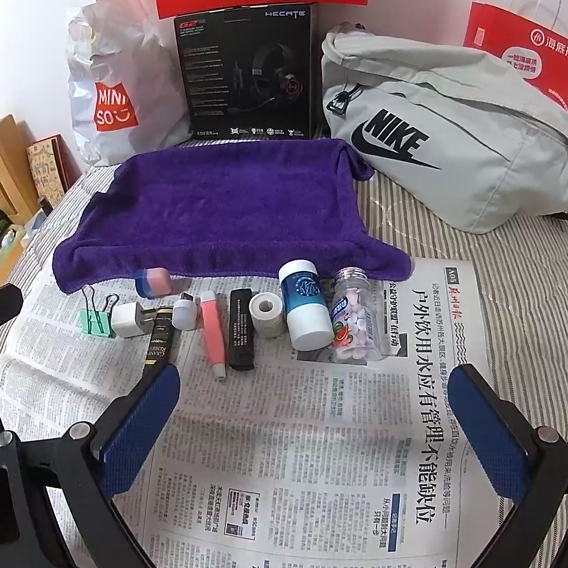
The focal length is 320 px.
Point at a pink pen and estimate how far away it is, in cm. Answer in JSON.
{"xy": [215, 347], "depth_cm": 25.4}
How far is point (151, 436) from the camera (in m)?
0.079
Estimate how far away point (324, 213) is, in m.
0.365
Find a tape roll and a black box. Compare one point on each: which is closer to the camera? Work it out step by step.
Tape roll: at (266, 306), depth: about 26.9 cm
Black box: at (249, 63), depth: about 38.4 cm
Comparison: 26.9 < 38.4
Answer: tape roll
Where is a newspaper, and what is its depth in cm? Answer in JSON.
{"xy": [300, 472], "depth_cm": 19.6}
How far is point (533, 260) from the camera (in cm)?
33.2
